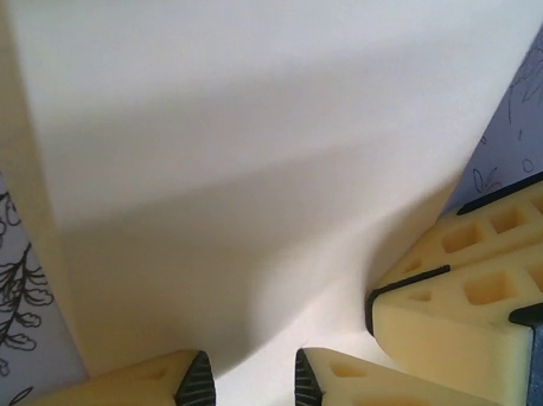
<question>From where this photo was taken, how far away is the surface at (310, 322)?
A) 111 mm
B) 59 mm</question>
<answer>A</answer>
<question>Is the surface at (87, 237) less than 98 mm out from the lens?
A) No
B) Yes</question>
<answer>B</answer>
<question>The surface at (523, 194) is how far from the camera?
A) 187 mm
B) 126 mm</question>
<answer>B</answer>
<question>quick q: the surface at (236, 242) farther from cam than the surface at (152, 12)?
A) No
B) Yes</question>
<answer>B</answer>
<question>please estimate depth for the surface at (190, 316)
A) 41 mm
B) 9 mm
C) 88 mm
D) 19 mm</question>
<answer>C</answer>
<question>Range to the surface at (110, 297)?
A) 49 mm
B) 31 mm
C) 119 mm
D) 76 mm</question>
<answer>D</answer>
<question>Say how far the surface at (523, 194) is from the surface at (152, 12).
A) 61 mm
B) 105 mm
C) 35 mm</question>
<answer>B</answer>
